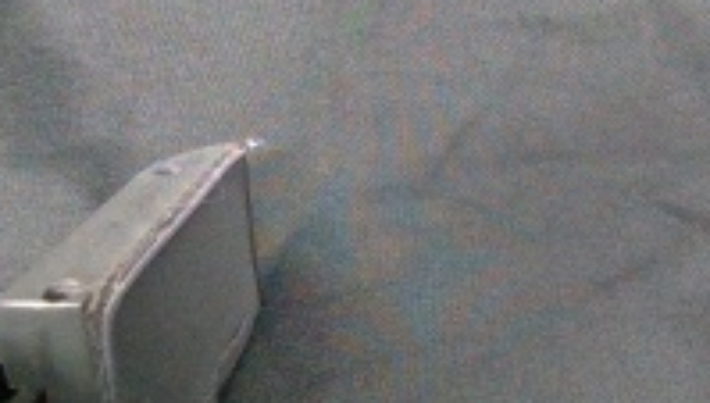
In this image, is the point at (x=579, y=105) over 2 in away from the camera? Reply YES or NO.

YES.

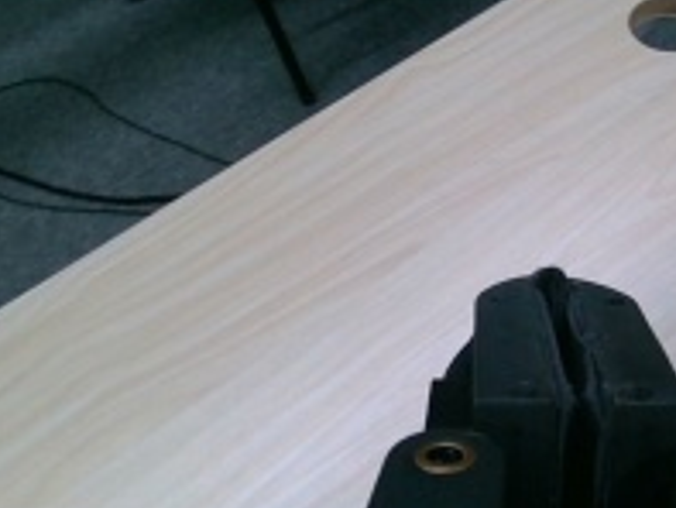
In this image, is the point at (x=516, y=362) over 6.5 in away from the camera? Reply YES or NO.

NO.

